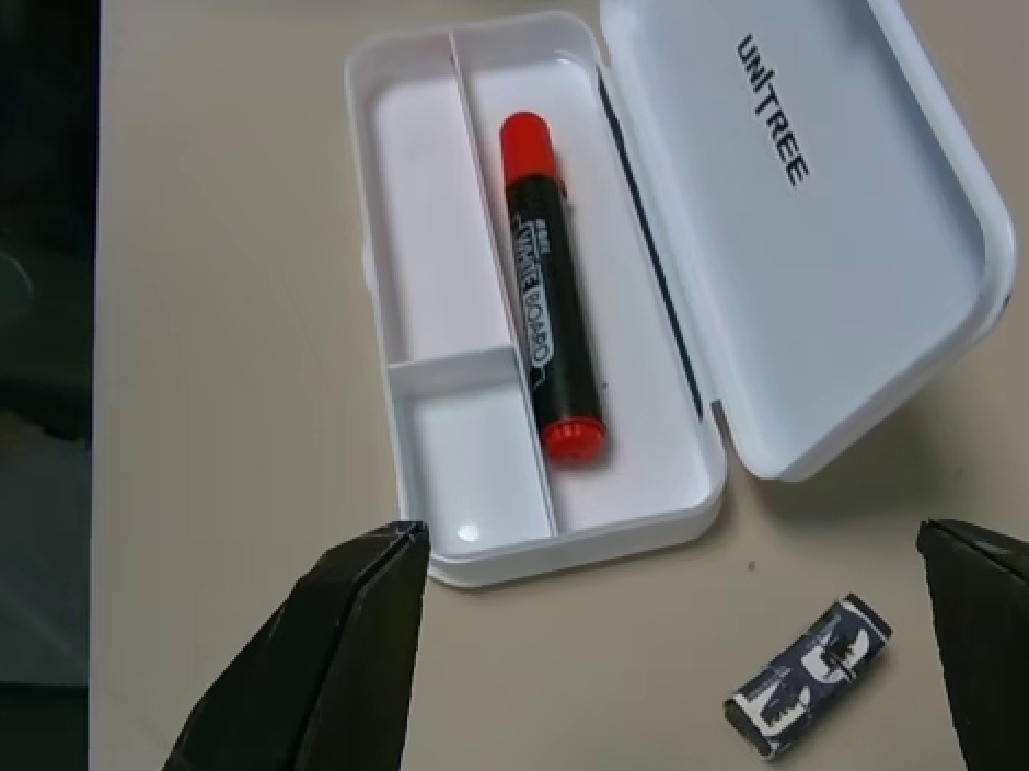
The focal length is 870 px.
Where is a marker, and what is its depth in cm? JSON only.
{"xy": [555, 318], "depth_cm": 24.0}
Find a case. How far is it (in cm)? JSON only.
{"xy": [767, 290], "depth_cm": 22.4}
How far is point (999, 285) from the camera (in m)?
0.160
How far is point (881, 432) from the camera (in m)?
0.248
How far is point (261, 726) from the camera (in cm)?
7.8
